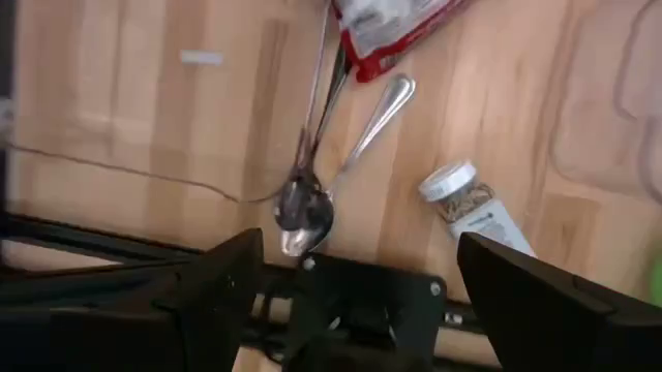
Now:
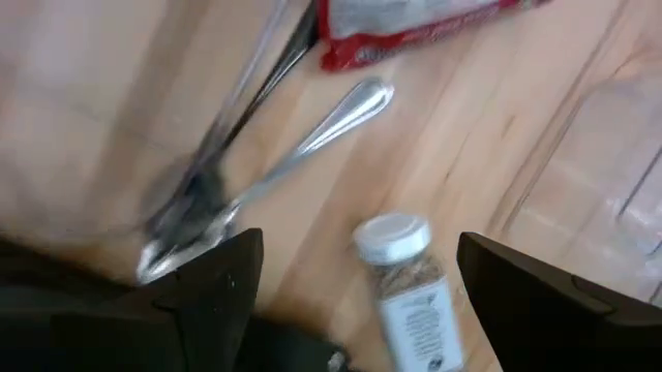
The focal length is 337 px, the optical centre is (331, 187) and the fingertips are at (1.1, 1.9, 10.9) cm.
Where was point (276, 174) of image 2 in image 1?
[350, 164]
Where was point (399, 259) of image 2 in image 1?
[454, 191]
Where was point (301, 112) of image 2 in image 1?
[355, 116]
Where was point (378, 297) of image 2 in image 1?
[448, 222]
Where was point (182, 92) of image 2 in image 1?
[276, 129]
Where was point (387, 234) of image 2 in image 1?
[440, 177]
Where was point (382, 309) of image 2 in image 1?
[454, 230]
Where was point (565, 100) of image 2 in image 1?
[564, 31]
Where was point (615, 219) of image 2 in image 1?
out of view
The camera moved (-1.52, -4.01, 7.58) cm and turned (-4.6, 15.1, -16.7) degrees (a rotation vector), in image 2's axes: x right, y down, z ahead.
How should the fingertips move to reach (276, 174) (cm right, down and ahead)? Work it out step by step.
Match in image 1: (350, 164)
Lens distortion: small
Without the rotation = (350, 164) rotated by (4.6, -15.1, 16.7) degrees = (271, 130)
Shift in y = 130 - 174 = -44 px
Pixels from centre = 130 - 187 = -57 px
Depth = (focal length · move down - pixels from centre · move ahead) / shift = (337 · (-4.01) - (-57) · 7.58) / (-44) = (-1351.37 - (-432.06)) / (-44) = -919.31 / (-44) = 20.9 cm
Right of the camera = (x - centre x) · depth / focal length = (276 - 331) · 20.9 / 337 = -3.4 cm
Down from the camera = (y - centre y) · depth / focal length = (174 - 187) · 20.9 / 337 = -0.8 cm
From the fingertips = (right, down, depth) - fingertips = (-3.4, -0.8, 20.9) - (1.1, 1.9, 10.9) = (-4.5, -2.7, 10.0) cm
Between the fingers? no
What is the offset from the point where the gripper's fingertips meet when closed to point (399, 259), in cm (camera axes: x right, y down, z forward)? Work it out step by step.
Match in image 1: (454, 191)
Lens distortion: small
Without the rotation = (454, 191) rotated by (4.6, -15.1, 16.7) degrees = (359, 185)
Shift in y = 185 - 259 = -74 px
Pixels from centre = 185 - 187 = -2 px
Depth = (focal length · move down - pixels from centre · move ahead) / shift = (337 · (-4.01) - (-2) · 7.58) / (-74) = (-1351.37 - (-15.16)) / (-74) = -1336.21 / (-74) = 18.1 cm
Right of the camera = (x - centre x) · depth / focal length = (399 - 331) · 18.1 / 337 = 3.7 cm
Down from the camera = (y - centre y) · depth / focal length = (259 - 187) · 18.1 / 337 = 3.9 cm
From the fingertips = (right, down, depth) - fingertips = (3.7, 3.9, 18.1) - (1.1, 1.9, 10.9) = (2.6, 2.0, 7.2) cm
Between the fingers? no
